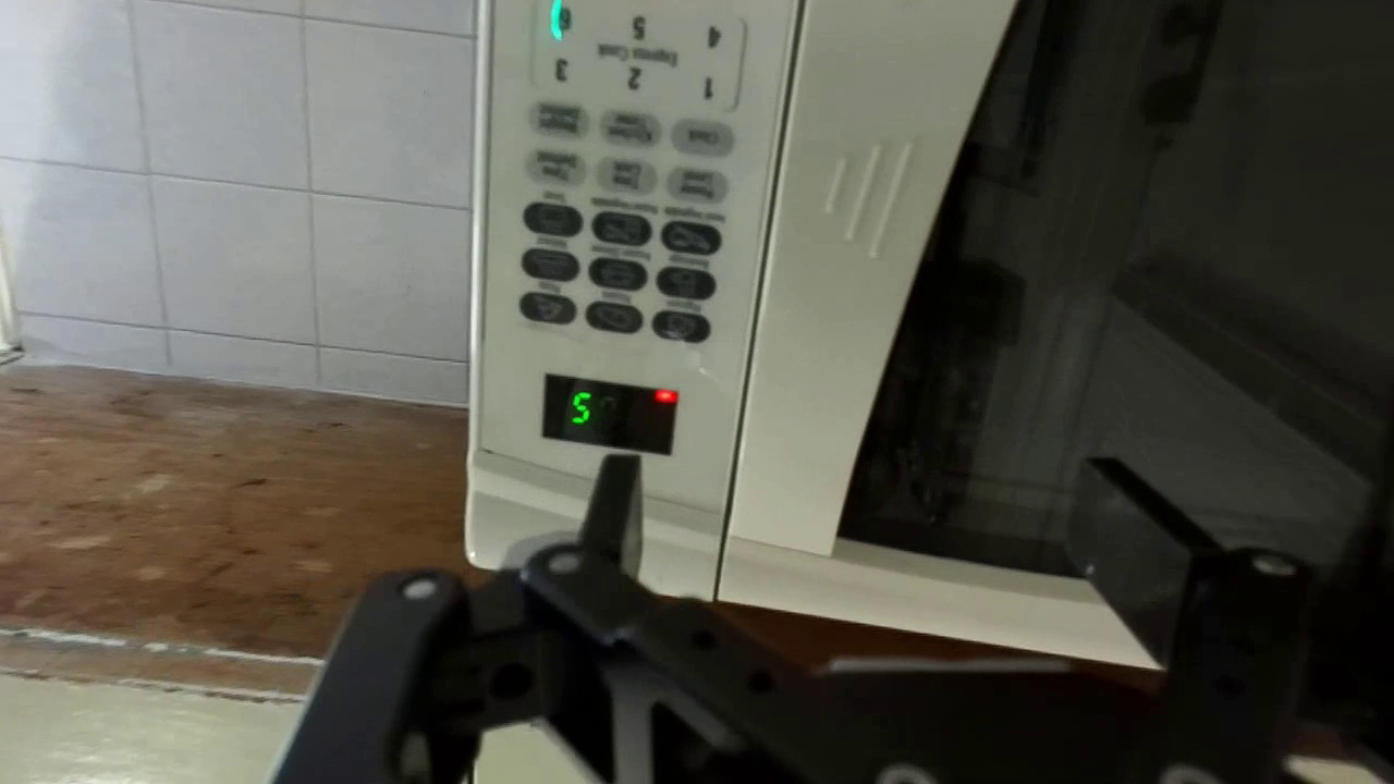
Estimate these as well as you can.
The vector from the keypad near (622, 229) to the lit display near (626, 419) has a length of 0.05 m.
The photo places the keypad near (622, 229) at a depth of 0.19 m.
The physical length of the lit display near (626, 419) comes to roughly 0.03 m.
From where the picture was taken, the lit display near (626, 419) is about 0.21 m away.
